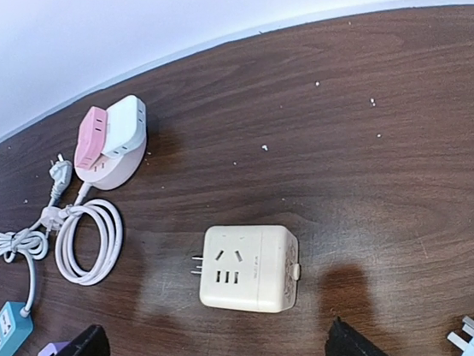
If only the right half of the picture were blacked out, would the pink socket block located at (92,133) be mostly blacked out too?
[A] no [B] yes
A
Sweeping a vertical line from the image's left edge toward its right, would it reach the pink socket block located at (92,133) before the white plug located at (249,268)?
[A] no [B] yes
B
To focus on the pink socket block located at (92,133) instead of the white plug, should a photographer set the lens farther or nearer?
[A] nearer [B] farther
B
If the pink socket block located at (92,133) were perfectly sharp in this shot, would any blur on the white plug come from it being behind the focus or in front of the focus?
[A] in front of the focus [B] behind the focus
A
